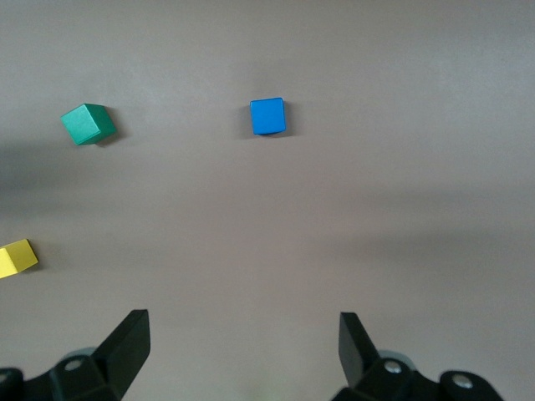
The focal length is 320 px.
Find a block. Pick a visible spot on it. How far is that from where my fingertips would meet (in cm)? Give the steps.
Where the fingertips would meet: at (248, 319), depth ≈ 16.4 cm
Block: at (88, 123), depth ≈ 49.7 cm
Ahead = object depth - fingertip depth = 49.7 - 16.4 = 33.3 cm
Right of the fingertips ≈ -27.0 cm
Down from the fingertips ≈ -18.2 cm
Total distance = √(ahead² + right² + down²) = √(33.3² + (-27.0)² + (-18.2)²) = 46.6 cm
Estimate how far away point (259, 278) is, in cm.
59.1
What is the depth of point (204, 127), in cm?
53.8
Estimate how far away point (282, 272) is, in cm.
58.6
